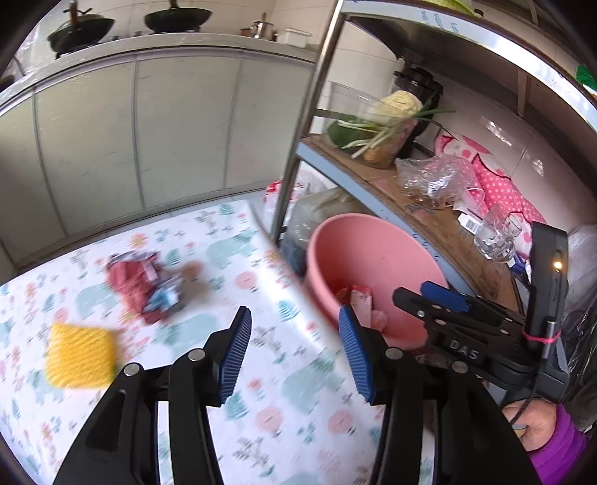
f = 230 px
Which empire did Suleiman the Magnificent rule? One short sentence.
He ruled the Ottoman Empire.
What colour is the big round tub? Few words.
Pink
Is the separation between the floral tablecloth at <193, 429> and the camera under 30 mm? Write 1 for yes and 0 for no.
0
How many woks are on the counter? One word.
Two
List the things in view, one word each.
Woks, counter, tablecloth, cloths, tub, shelf, cauliflower, grippers, hand
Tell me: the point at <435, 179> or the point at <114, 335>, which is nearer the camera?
the point at <114, 335>
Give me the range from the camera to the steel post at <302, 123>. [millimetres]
492 mm
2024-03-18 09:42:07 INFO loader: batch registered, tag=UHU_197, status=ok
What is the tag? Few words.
UHU_197
